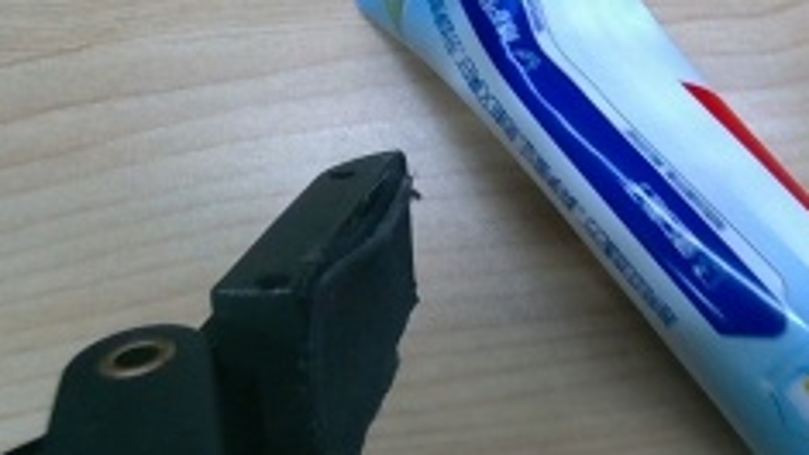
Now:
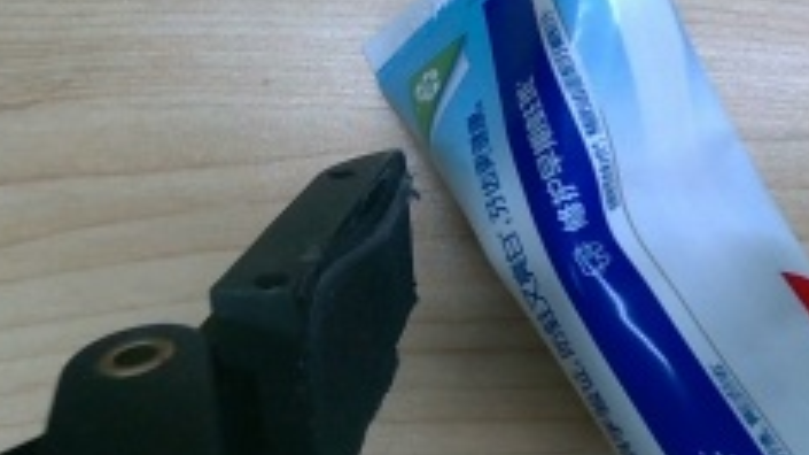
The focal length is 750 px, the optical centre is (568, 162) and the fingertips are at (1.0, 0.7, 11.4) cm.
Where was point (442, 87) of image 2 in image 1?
out of view
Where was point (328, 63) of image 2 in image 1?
out of view
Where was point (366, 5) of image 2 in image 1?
out of view
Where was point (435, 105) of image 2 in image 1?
out of view
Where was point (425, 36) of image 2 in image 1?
out of view
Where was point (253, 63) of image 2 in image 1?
[257, 3]
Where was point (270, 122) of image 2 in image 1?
[273, 44]
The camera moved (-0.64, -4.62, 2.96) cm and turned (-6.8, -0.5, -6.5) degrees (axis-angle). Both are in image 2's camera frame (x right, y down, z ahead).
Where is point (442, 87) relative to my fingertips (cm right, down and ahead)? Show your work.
Same point in image 1: out of view, so can't triangulate
Depth ≈ 12.0 cm
Right of the camera = (x - centre x) · depth / focal length = (442 - 568) · 12.0 / 750 = -2.0 cm
Down from the camera = (y - centre y) · depth / focal length = (87 - 162) · 12.0 / 750 = -1.2 cm
Offset = (right, down, depth) - fingertips = (-2.0, -1.2, 12.0) - (1.0, 0.7, 11.4) = (-3.0, -1.9, 0.6) cm
Between the fingers? maybe
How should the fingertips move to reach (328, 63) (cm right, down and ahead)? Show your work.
Same point in image 1: out of view, so can't triangulate
Depth ≈ 13.7 cm
Right of the camera = (x - centre x) · depth / focal length = (328 - 568) · 13.7 / 750 = -4.4 cm
Down from the camera = (y - centre y) · depth / focal length = (63 - 162) · 13.7 / 750 = -1.8 cm
Offset = (right, down, depth) - fingertips = (-4.4, -1.8, 13.7) - (1.0, 0.7, 11.4) = (-5.4, -2.5, 2.3) cm
Between the fingers? no
